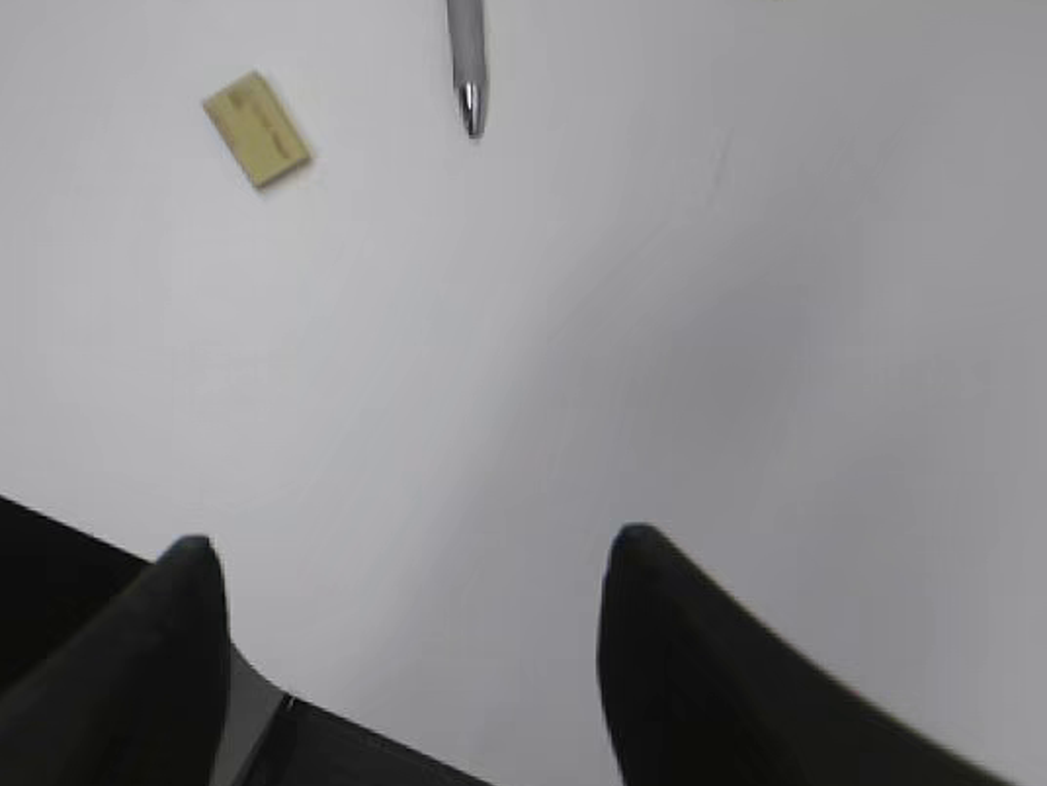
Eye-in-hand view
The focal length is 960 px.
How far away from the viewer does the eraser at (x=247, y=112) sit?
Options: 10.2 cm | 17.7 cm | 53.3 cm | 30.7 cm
30.7 cm
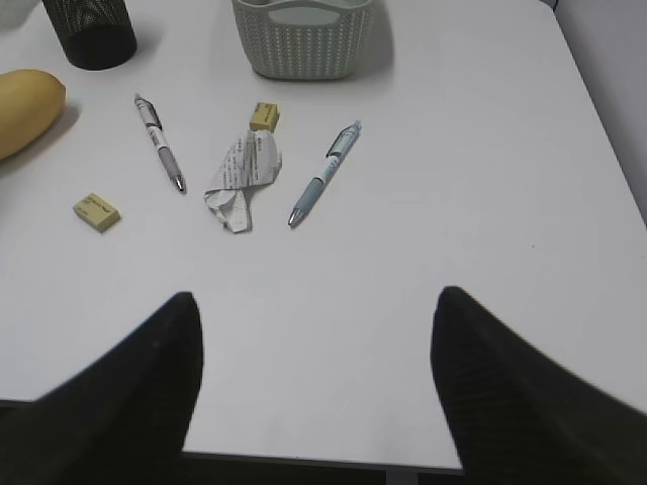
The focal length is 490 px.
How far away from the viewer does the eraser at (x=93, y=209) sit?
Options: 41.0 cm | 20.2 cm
41.0 cm
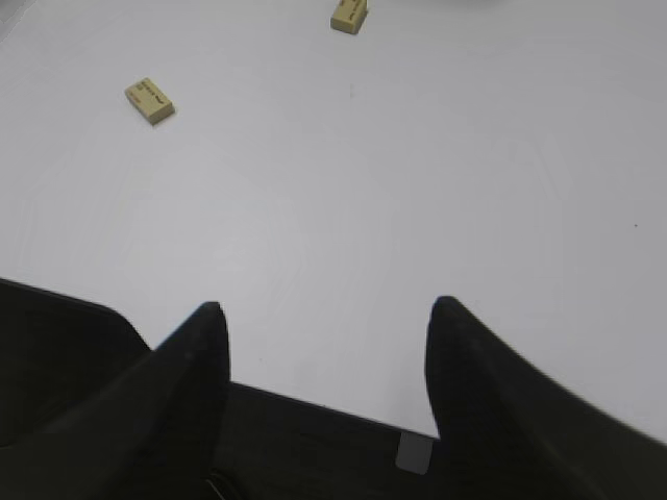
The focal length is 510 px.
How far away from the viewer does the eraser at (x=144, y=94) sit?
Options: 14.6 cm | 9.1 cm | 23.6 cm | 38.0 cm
38.0 cm
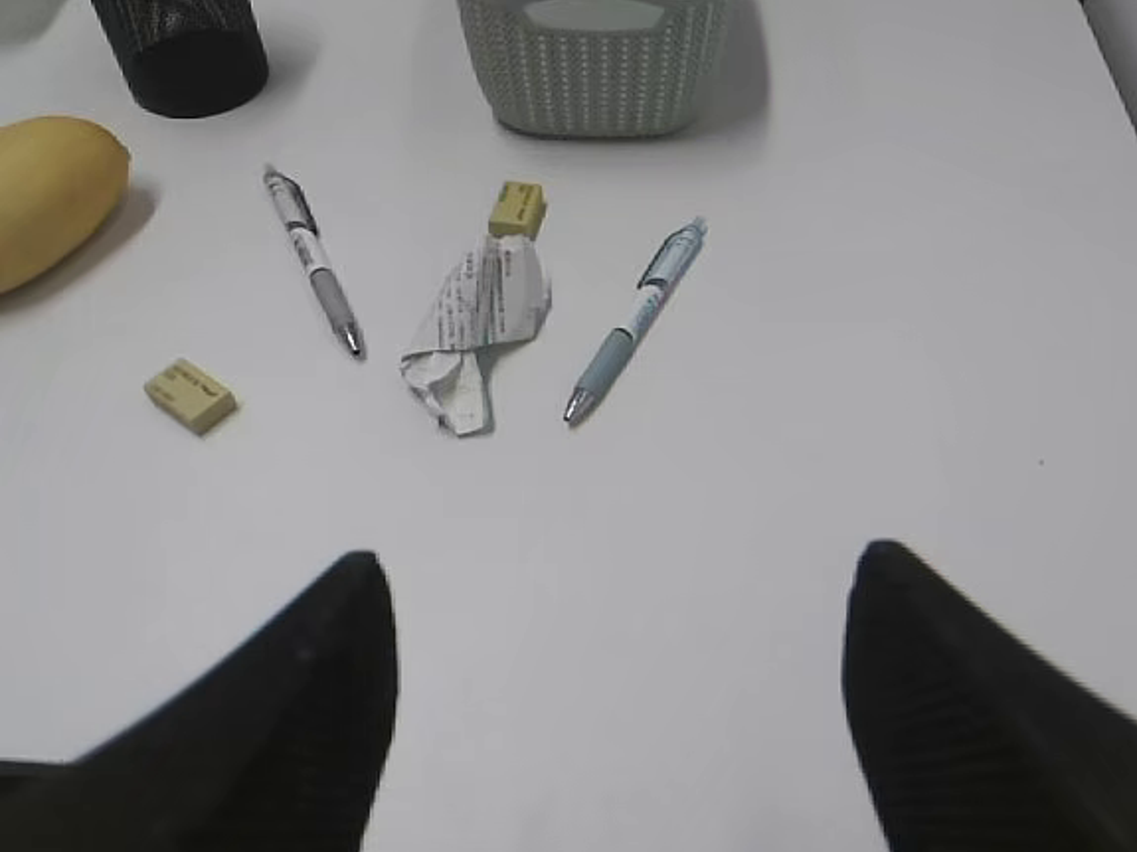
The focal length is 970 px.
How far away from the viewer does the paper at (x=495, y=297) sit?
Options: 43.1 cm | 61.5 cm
43.1 cm
